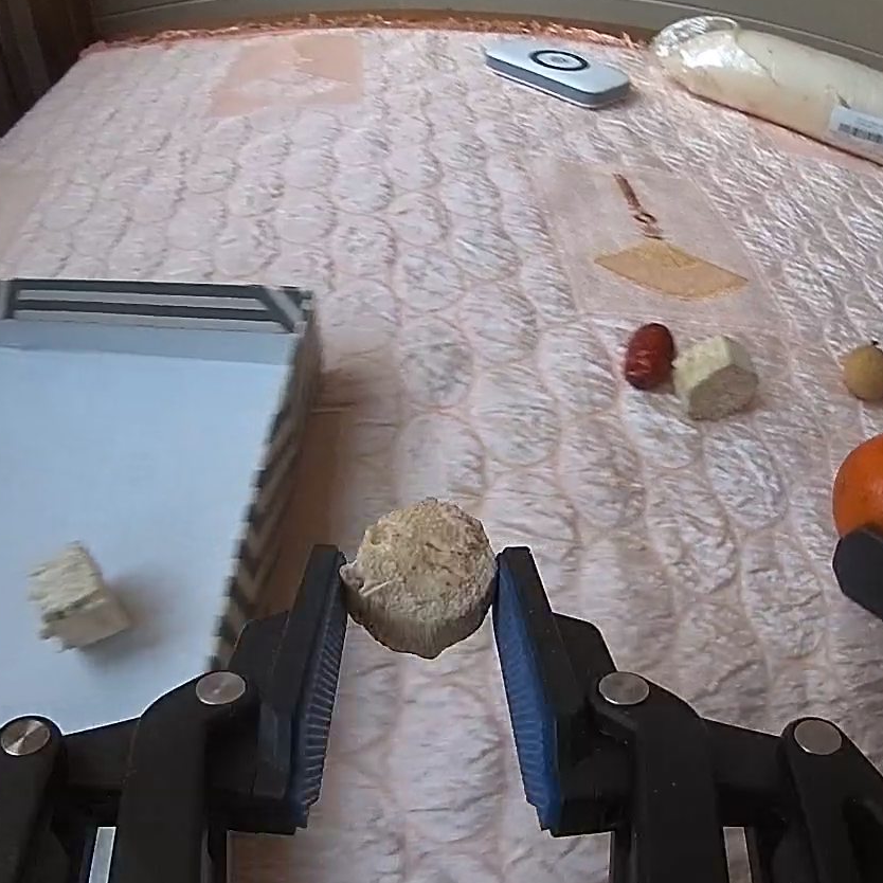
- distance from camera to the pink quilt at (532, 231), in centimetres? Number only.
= 29.7
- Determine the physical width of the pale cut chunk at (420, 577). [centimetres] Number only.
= 2.6
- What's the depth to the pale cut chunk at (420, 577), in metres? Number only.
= 0.112
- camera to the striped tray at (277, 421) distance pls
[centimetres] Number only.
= 17.8
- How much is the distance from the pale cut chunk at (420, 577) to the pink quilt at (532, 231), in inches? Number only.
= 8.8
